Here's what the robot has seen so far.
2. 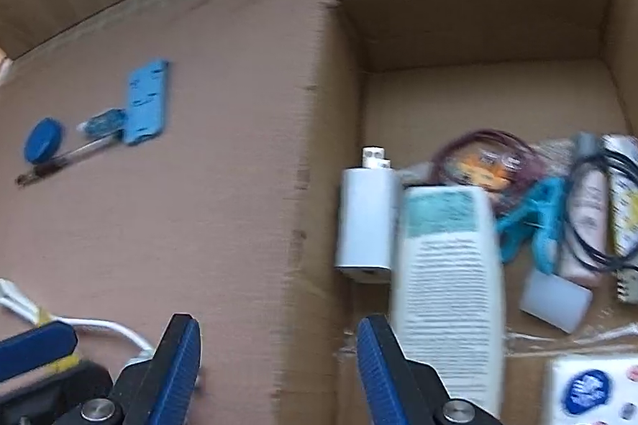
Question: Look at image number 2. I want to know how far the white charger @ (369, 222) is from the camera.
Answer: approx. 192 mm

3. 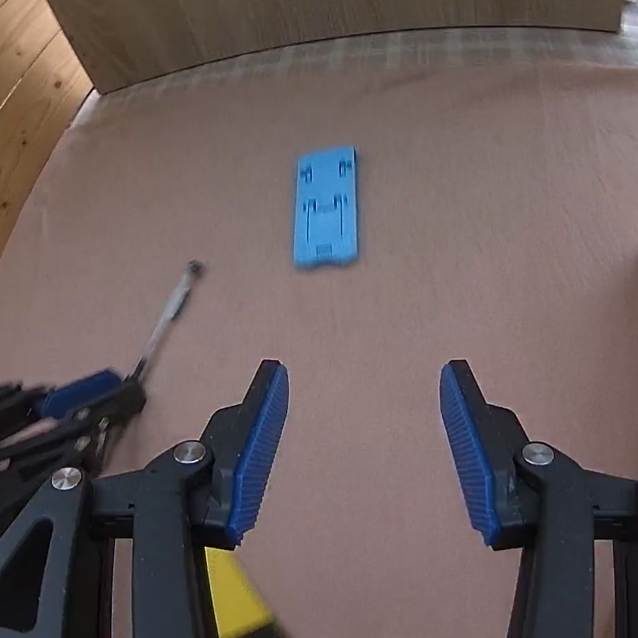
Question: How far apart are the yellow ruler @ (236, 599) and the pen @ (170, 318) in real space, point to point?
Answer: approx. 168 mm

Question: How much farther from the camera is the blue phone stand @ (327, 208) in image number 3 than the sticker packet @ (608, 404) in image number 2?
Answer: 124 mm

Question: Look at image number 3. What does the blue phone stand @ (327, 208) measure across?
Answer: approx. 37 mm

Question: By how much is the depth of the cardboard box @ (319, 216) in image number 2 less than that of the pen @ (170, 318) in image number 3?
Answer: 55 mm

